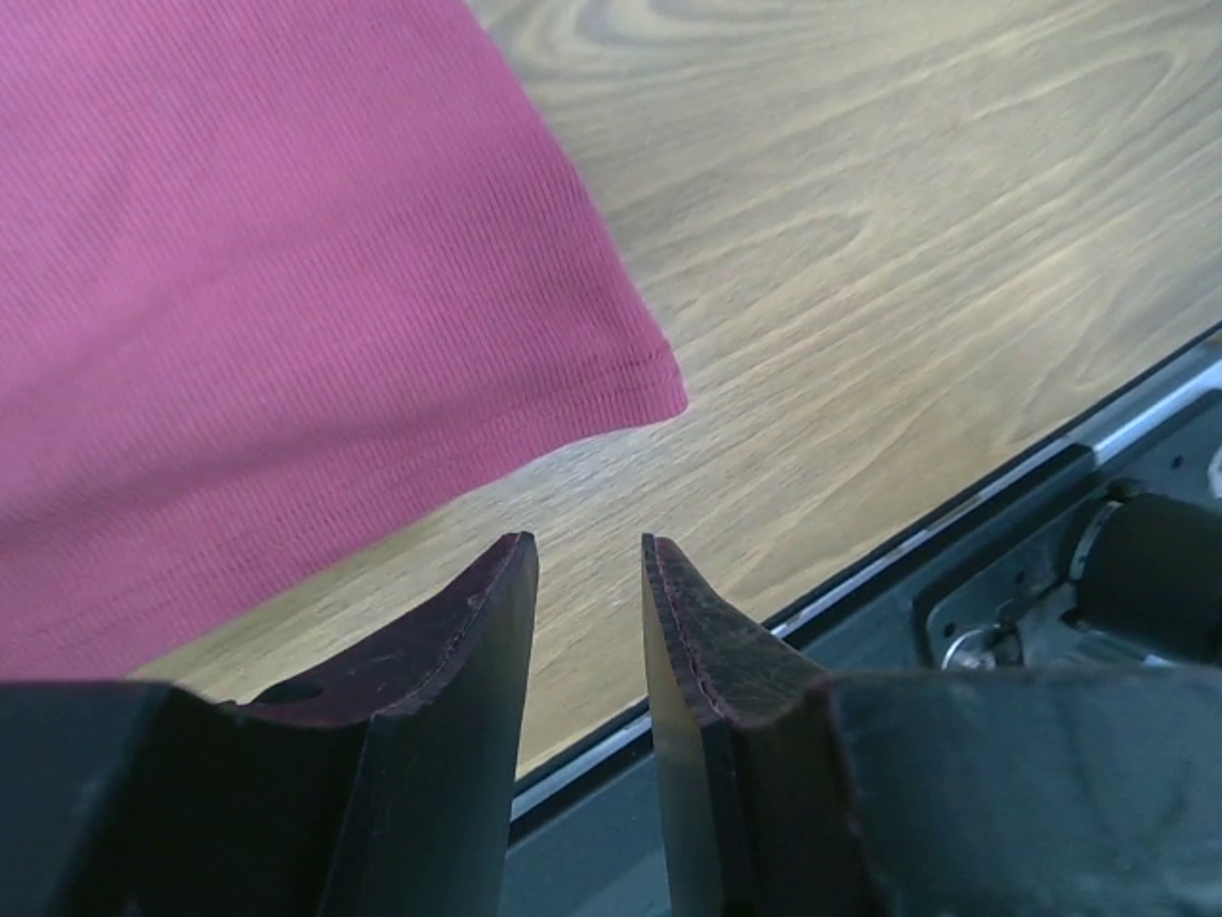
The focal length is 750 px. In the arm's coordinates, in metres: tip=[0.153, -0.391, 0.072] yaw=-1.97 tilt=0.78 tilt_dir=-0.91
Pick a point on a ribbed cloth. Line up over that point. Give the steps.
Ribbed cloth: at (316, 287)
Spot straight below the gripper: (498, 485)
Error right in the image ≈ -0.042 m
Error up in the image ≈ 0.053 m
Image right, in the arm's axes = (cos(yaw), sin(yaw)) = (cos(-1.97), sin(-1.97)) = (-0.389, -0.921)
Image up, in the arm's axes = (-sin(yaw), cos(yaw)) = (0.921, -0.389)
Move = error right × image right + error up × image up = -0.042 × (-0.389, -0.921) + 0.053 × (0.921, -0.389) = (0.065, 0.018) m
New position = tip + move = (0.153, -0.391) + (0.065, 0.018) = (0.218, -0.373) m
Distance to move = √(0.065² + 0.018²) = 0.067 m
Lined up already (within 0.02 m)? 0.067 ≥ 0.02, so no
